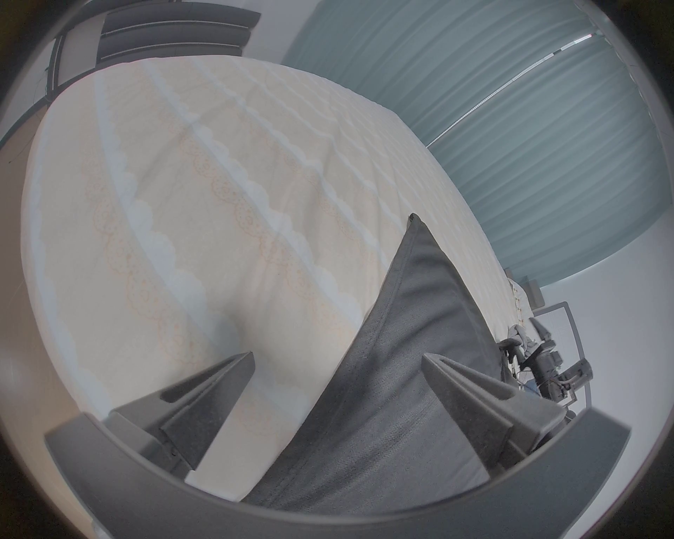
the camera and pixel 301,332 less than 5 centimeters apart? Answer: no
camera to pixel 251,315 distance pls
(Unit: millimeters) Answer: Looks like 95 millimeters.
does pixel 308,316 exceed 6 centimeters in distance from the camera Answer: yes
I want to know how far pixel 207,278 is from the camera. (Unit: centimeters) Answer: About 8.7 centimeters from the camera.
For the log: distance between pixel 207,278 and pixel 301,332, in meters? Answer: I'd say 0.064 meters.
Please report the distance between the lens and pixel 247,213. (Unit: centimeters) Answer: Looks like 11.4 centimeters.
